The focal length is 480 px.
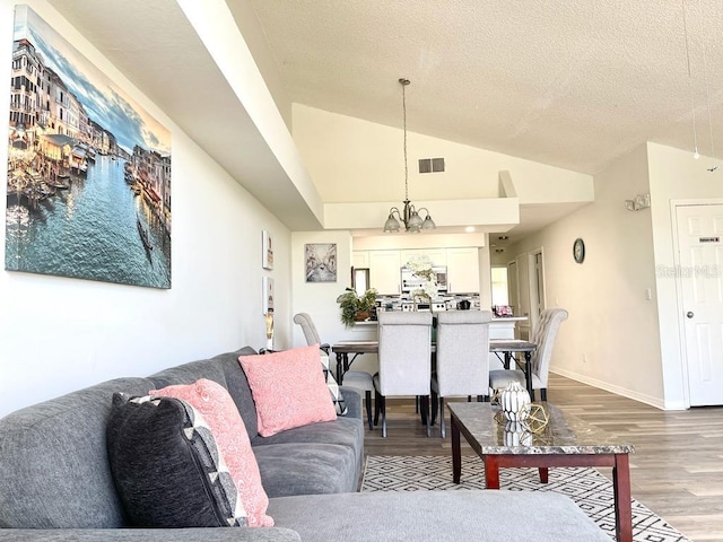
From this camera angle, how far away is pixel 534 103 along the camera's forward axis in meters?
4.53

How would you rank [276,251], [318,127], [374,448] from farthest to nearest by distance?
[318,127]
[276,251]
[374,448]

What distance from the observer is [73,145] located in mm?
1642

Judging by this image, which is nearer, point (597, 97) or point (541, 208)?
point (597, 97)

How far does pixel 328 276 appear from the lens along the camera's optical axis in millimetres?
6082

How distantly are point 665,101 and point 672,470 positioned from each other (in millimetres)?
2940

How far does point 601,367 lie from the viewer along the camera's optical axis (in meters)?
5.99

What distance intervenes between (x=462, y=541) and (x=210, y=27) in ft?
6.37

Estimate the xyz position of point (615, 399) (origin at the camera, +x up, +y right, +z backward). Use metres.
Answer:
(-1.40, 2.78, -5.23)

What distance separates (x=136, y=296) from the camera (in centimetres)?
211

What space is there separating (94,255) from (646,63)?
3.89 m

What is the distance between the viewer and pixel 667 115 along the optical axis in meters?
4.25

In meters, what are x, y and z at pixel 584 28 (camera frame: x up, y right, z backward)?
(1.68, 1.54, -3.31)

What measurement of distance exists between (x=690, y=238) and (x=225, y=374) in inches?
187

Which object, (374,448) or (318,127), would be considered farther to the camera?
(318,127)

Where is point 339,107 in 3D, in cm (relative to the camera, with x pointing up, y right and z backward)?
(204, -28, -599)

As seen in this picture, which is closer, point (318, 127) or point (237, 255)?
point (237, 255)

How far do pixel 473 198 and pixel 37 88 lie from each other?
5.22 m

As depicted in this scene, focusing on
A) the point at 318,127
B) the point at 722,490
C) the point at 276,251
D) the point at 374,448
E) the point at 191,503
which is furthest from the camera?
the point at 318,127

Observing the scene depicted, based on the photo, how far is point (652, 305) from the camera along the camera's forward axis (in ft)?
15.9

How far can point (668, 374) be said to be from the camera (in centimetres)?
469

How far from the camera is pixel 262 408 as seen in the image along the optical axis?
243 cm

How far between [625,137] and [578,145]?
0.47 meters
